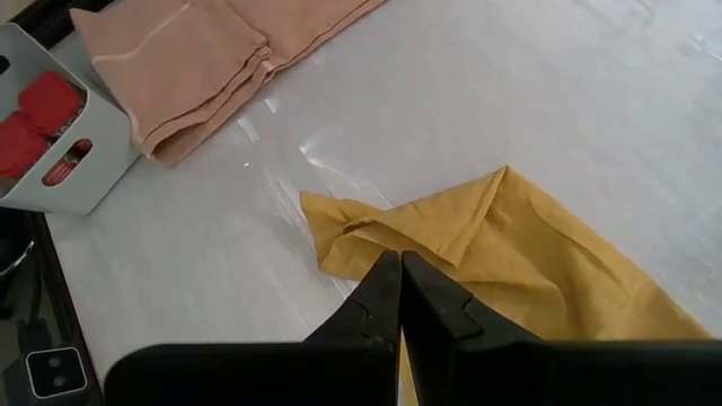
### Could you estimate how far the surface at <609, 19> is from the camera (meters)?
0.335 m

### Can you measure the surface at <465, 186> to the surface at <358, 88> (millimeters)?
156 mm

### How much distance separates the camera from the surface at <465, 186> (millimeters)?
306 mm

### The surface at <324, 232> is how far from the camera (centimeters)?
31.9 cm

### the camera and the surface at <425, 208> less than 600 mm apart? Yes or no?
yes

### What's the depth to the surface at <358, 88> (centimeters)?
37.7 cm

